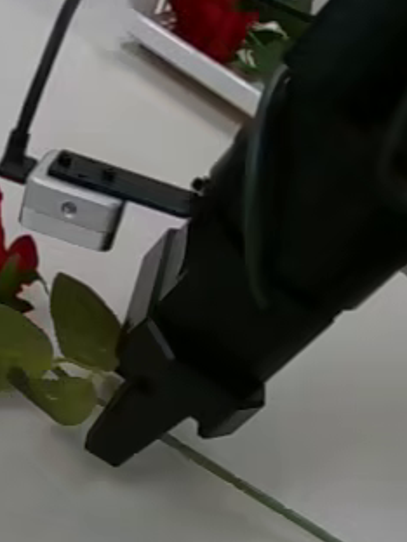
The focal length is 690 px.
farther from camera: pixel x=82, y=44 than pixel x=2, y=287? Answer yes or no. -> yes
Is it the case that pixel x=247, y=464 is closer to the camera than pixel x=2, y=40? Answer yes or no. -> yes
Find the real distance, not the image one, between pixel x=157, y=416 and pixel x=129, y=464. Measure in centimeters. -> about 6.4 centimetres
